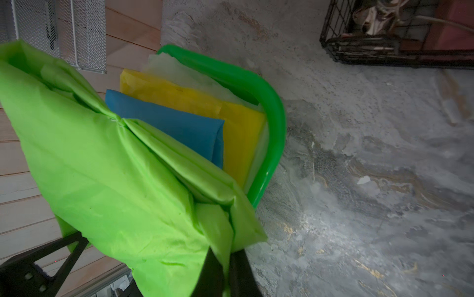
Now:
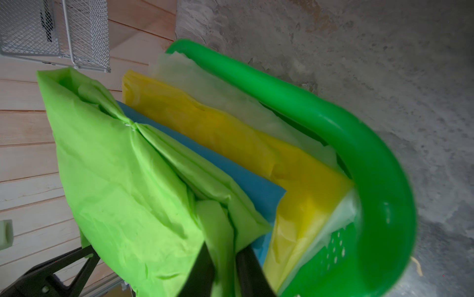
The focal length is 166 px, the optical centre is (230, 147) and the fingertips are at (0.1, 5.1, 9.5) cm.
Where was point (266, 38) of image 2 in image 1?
[229, 46]
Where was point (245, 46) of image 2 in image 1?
[215, 51]
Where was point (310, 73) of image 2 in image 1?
[257, 67]
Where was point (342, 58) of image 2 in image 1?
[274, 56]
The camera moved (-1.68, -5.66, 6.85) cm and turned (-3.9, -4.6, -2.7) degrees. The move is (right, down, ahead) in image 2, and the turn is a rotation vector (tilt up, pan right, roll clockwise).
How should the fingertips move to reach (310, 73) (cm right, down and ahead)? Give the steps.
Same point in image 1: (257, 67)
Lens distortion: small
Corrected for the turn = (257, 67) rotated by (3.9, 4.6, 2.7) degrees = (276, 53)
Shift in x = 276 - 310 = -34 px
Pixels from centre = 276 - 230 = 46 px
Depth = (focal length * move right - pixels from centre * move ahead) / shift = (166 * (-1.68) - 46 * 6.85) / (-34) = (-278.88 - 315.1) / (-34) = -593.98 / (-34) = 17.5 cm
Right of the camera ≈ 8.5 cm
Down from the camera ≈ -7.2 cm
From the fingertips = (right, down, depth) - fingertips = (8.5, -7.2, 17.5) - (0.1, 5.1, 9.5) = (8.4, -12.3, 8.0) cm
Between the fingers? no
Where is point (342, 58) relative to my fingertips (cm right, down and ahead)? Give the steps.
Same point in image 1: (274, 56)
Lens distortion: small
Corrected for the turn = (274, 56) rotated by (3.9, 4.6, 2.7) degrees = (296, 41)
Shift in x = 296 - 342 = -46 px
Pixels from centre = 296 - 230 = 66 px
Depth = (focal length * move right - pixels from centre * move ahead) / shift = (166 * (-1.68) - 66 * 6.85) / (-46) = (-278.88 - 452.1) / (-46) = -730.98 / (-46) = 15.9 cm
Right of the camera ≈ 10.8 cm
Down from the camera ≈ -8.0 cm
From the fingertips = (right, down, depth) - fingertips = (10.8, -8.0, 15.9) - (0.1, 5.1, 9.5) = (10.7, -13.1, 6.4) cm
Between the fingers? no
